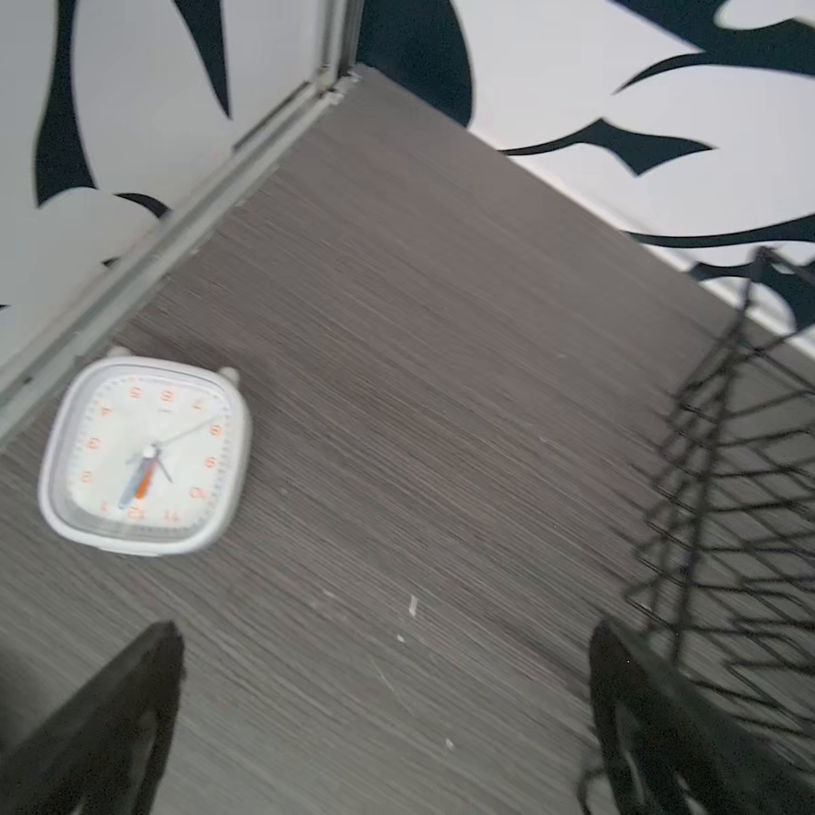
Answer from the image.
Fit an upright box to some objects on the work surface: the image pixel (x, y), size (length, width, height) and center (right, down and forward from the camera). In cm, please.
- white alarm clock: [143, 456], [9.5, 8.9, 4.8], [-13.7, 2.7, 24.2] cm

